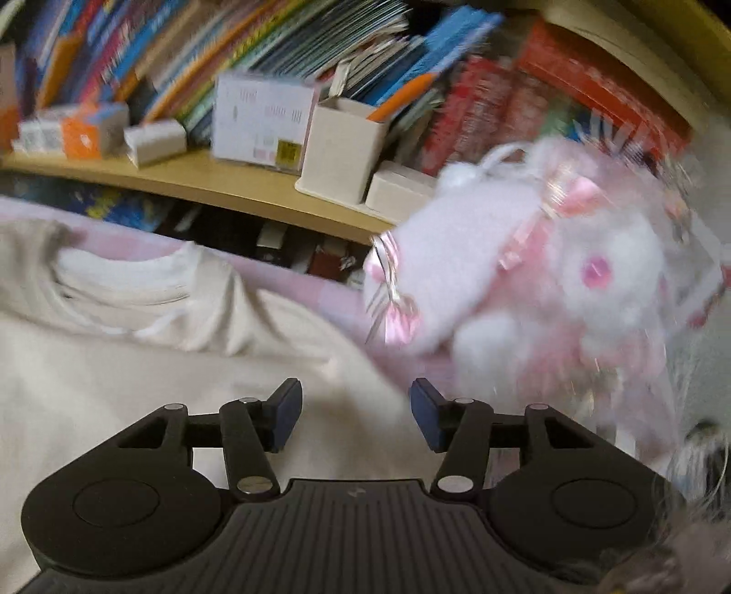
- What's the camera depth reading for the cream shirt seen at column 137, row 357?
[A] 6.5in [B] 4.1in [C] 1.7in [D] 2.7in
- [A] 6.5in
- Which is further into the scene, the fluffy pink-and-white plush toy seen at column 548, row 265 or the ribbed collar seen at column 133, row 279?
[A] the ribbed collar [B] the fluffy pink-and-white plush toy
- [A] the ribbed collar
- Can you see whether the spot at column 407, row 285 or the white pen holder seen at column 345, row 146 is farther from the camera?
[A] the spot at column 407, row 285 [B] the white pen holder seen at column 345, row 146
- [B] the white pen holder seen at column 345, row 146
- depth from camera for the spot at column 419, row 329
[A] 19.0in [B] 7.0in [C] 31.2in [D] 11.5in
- [B] 7.0in
